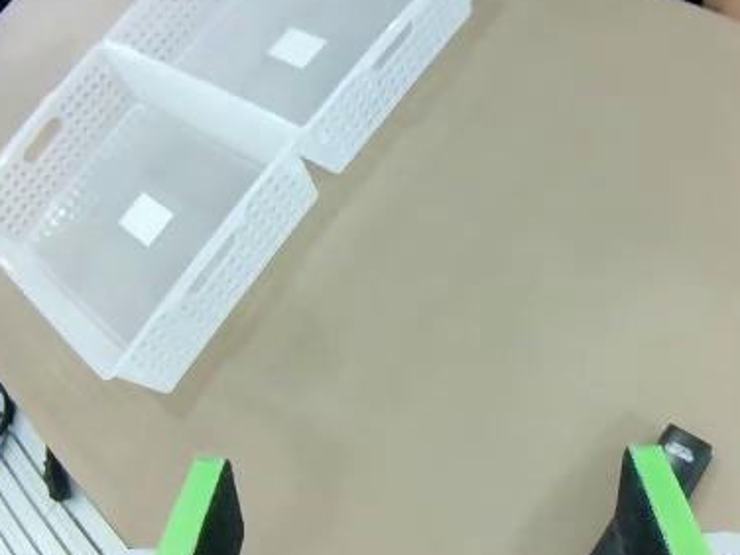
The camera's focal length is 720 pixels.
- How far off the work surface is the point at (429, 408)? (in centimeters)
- 0.0 centimetres
